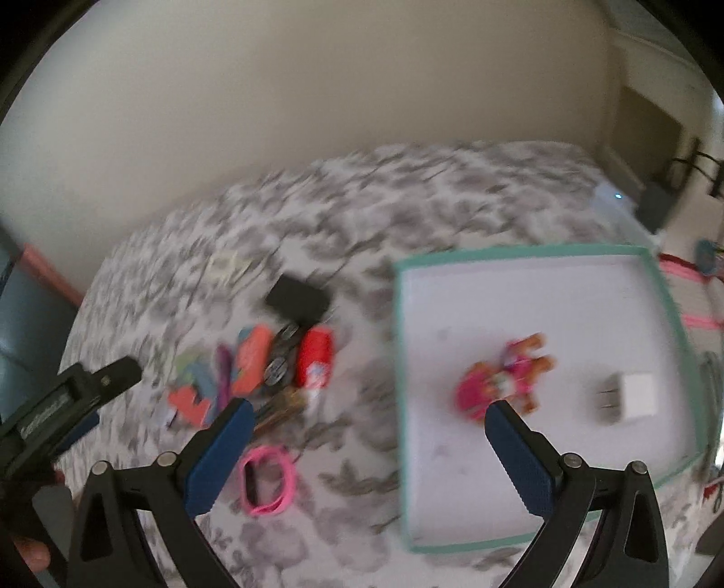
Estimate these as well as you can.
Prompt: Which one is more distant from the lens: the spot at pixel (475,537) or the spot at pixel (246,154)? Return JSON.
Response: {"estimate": "spot at pixel (246,154)"}

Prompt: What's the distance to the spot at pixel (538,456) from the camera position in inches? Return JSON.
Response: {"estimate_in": 2.6}

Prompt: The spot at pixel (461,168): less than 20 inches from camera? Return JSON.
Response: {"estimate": true}

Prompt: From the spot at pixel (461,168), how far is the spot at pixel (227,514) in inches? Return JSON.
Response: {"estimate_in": 19.4}

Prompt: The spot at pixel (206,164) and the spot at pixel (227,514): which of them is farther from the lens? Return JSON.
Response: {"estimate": "spot at pixel (206,164)"}

